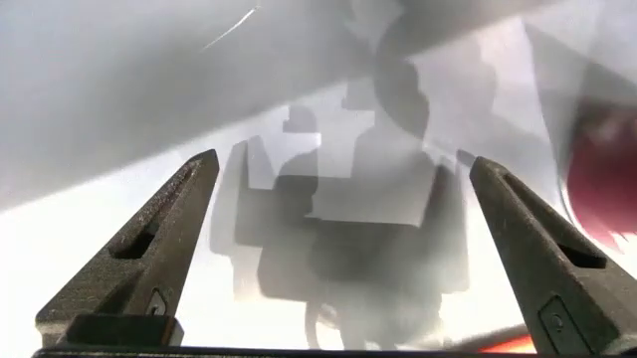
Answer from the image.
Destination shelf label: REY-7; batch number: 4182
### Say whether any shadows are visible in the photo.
Yes, there are shadows.

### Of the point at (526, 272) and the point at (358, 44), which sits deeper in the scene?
the point at (358, 44)

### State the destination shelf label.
The destination shelf label is REY-7.

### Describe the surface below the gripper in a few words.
A pale, smooth surface with shadows

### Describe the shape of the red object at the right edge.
The visible part of it looks rounded.

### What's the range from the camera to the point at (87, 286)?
70 mm

